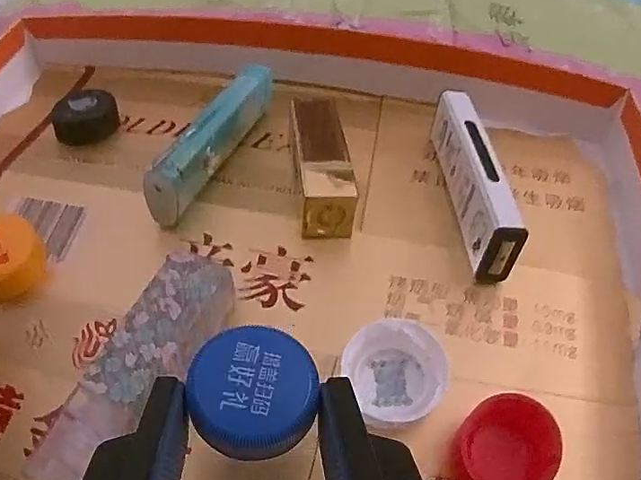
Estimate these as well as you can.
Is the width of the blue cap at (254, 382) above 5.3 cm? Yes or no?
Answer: No
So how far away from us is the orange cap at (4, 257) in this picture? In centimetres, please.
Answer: Approximately 17.3 cm
